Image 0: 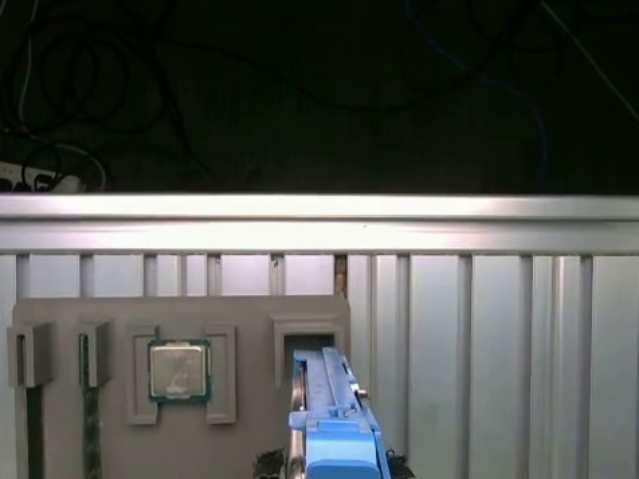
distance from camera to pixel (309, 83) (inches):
45.8
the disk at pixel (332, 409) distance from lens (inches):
6.2
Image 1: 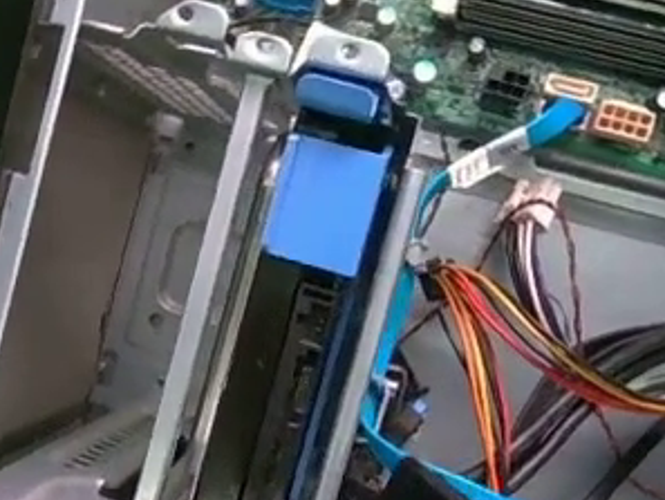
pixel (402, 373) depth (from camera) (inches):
12.9
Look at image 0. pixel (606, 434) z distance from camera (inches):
13.5
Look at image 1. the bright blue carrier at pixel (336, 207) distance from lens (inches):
7.4
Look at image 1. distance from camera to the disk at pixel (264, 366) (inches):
7.6
